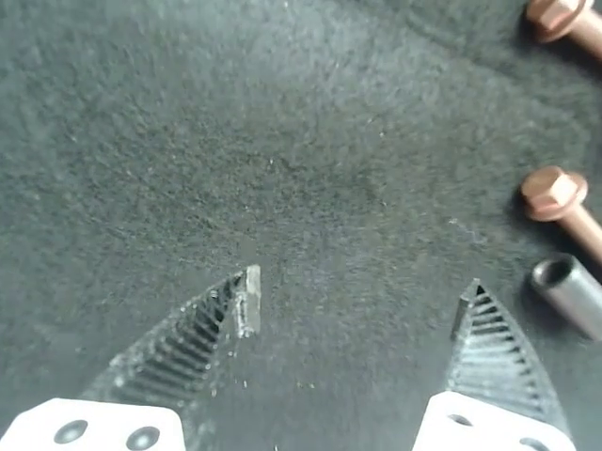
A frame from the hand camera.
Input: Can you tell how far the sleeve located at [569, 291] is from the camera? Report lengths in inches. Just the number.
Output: 5.4
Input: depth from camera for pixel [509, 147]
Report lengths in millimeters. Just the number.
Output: 144
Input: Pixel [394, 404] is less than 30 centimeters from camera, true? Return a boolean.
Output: true
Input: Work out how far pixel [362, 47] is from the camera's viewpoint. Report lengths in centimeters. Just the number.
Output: 13.2
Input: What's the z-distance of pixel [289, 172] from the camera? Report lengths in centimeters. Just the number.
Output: 13.3
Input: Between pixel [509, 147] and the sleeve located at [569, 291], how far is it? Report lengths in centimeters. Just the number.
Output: 5.1
